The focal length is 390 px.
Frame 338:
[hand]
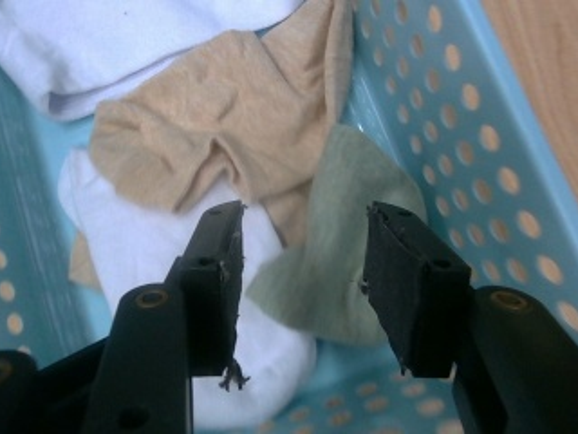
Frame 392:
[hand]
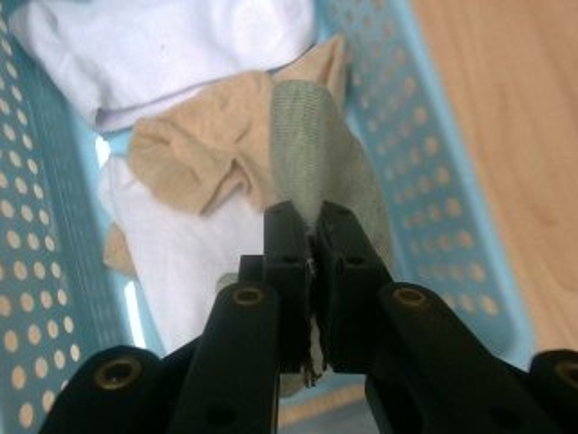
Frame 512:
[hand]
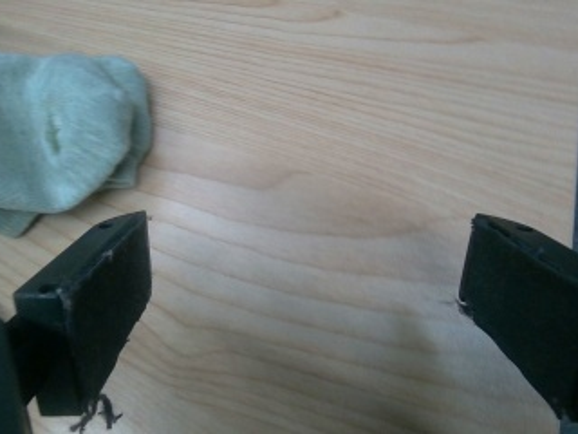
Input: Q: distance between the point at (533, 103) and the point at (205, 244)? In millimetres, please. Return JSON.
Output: {"value_mm": 142}
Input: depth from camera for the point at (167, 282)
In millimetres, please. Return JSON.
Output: {"value_mm": 128}
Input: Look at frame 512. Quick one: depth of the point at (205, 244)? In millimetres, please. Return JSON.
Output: {"value_mm": 134}
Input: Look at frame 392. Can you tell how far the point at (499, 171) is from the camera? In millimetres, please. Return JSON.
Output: {"value_mm": 262}
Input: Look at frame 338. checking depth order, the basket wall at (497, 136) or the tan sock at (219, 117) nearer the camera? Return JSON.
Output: {"value": "basket wall"}
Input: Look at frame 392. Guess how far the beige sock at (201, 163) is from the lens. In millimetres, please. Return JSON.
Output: {"value_mm": 217}
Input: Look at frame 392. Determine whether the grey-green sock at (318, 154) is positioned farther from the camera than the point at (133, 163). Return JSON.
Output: {"value": false}
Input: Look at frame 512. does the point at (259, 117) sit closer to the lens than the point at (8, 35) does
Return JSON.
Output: {"value": true}
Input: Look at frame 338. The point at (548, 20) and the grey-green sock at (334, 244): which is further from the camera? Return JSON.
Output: {"value": "point at (548, 20)"}
